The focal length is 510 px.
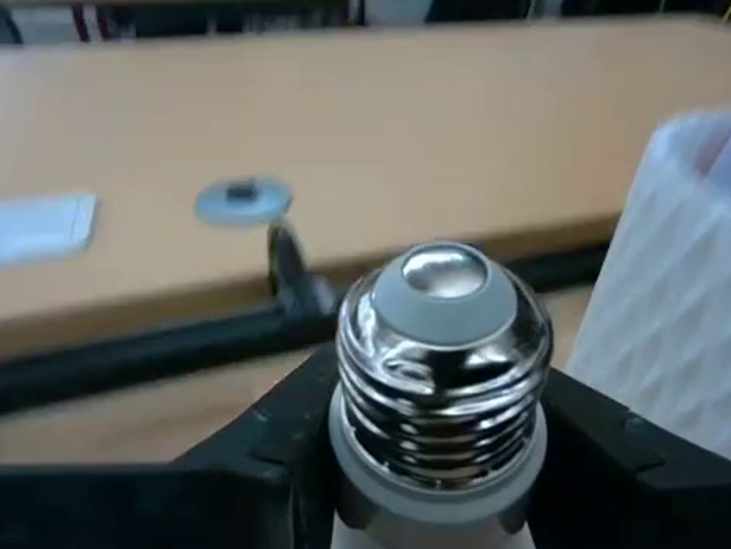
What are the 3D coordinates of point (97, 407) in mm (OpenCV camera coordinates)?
(-119, 59, 222)

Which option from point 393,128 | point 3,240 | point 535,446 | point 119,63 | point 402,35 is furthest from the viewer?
point 402,35

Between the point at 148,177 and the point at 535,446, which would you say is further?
the point at 148,177

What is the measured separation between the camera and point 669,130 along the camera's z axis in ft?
0.551

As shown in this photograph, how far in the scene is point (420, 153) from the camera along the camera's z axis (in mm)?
479

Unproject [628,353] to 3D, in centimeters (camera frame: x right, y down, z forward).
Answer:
(8.8, 2.6, 16.7)

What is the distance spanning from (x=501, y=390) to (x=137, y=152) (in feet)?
1.619

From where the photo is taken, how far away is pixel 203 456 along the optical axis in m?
0.060

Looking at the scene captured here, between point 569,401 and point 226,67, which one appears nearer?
point 569,401

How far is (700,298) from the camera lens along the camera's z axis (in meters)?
0.139

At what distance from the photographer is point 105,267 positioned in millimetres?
318

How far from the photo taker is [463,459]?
64mm

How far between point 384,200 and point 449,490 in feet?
1.129

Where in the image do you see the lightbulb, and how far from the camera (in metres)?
(441, 361), 0.061 metres

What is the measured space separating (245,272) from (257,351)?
0.083 m

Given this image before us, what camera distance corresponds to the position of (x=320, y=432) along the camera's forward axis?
0.226ft

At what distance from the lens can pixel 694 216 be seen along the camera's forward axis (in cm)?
13.6

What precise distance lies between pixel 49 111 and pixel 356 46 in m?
0.501
